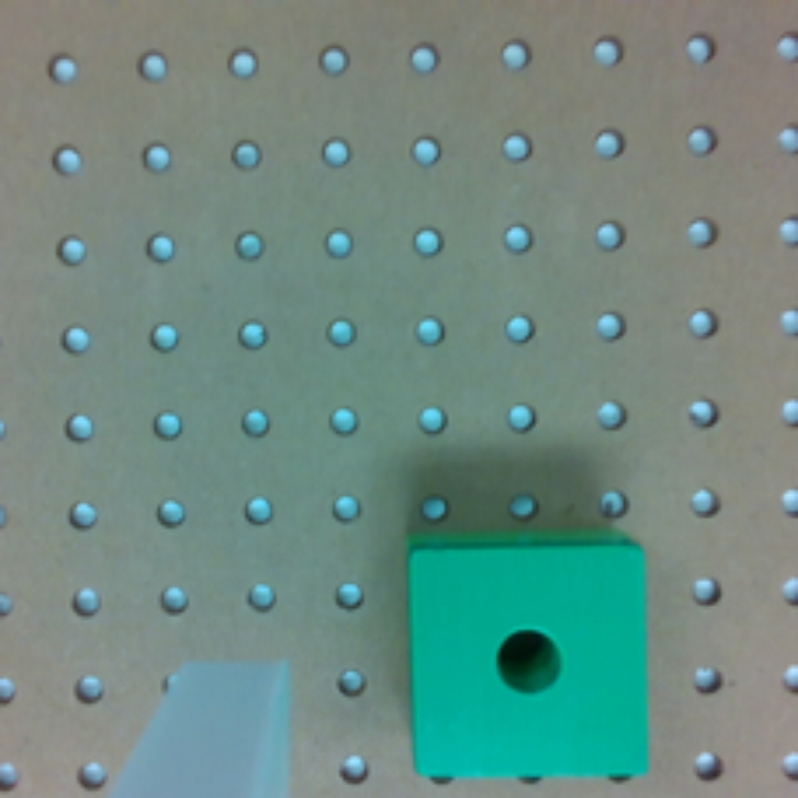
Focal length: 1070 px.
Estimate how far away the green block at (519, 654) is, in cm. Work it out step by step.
True span ≈ 6.0 cm
Opposite edges: (411, 654), (645, 654)
Apparent span = 645 - 411 = 234 px
Distance from the camera = focal length · true span / apparent span = 1070 · 6.0 / 234 = 27.4 cm
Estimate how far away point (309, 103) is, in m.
0.302
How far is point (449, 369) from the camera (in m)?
0.304
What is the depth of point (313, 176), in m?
0.303
